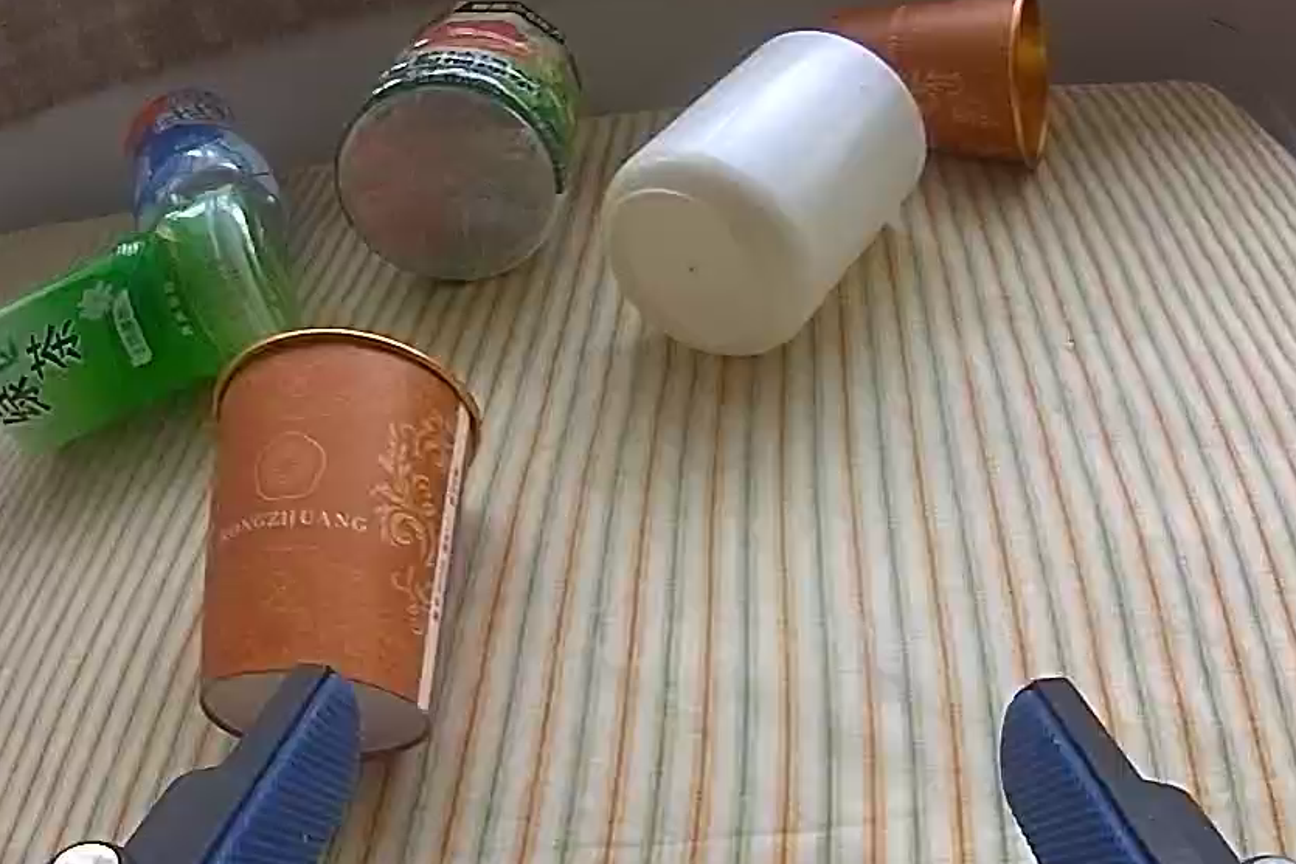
In the camera image, which way should you move to go from the orange cup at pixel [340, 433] toward the white jar, right or left?
right
Suppose a fan blew on the orange cup from the side that faces the centre of the picture. Which way would it get pushed, left or right?
left
